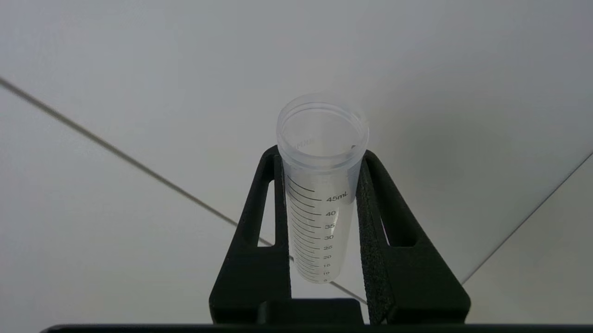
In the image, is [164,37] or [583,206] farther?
[583,206]

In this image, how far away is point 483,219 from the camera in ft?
1.11

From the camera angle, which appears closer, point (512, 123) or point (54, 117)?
point (54, 117)

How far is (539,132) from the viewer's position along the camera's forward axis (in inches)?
12.37

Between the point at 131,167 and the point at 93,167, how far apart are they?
0.101ft

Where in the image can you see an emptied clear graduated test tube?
[319,185]

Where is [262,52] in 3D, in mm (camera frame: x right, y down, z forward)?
(-26, -94, 251)

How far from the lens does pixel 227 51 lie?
0.25 metres

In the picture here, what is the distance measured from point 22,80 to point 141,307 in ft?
0.77

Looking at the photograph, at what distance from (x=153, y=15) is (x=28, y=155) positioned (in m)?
0.16

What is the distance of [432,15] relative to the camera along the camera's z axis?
0.854 ft

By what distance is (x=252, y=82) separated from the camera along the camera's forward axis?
0.845 feet

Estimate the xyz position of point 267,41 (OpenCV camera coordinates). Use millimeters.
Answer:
(-22, -103, 249)

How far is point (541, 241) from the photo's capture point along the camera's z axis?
1.069 feet

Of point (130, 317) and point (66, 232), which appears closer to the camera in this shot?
point (66, 232)

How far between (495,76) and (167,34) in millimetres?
301

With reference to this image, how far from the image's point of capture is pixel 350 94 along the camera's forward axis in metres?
0.27

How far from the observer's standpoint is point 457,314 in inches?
2.50
